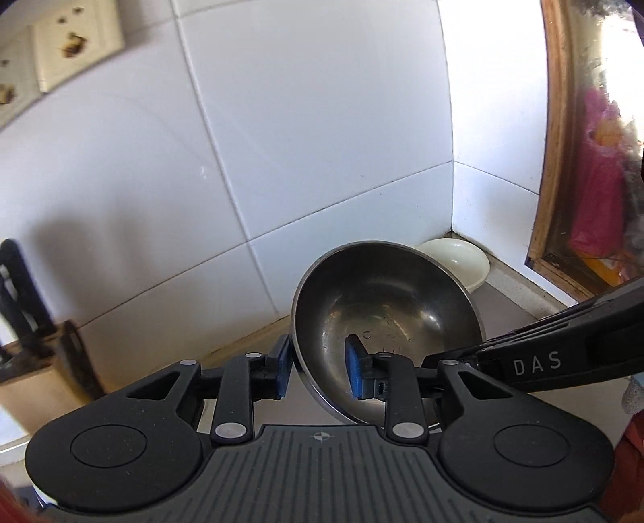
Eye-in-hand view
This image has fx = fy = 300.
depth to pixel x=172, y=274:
30.5 cm
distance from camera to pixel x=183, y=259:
30.5 cm
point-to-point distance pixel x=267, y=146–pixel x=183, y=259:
15.4 cm
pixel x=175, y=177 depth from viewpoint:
26.4 cm
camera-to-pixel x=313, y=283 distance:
15.9 cm
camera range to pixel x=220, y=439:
5.8 cm
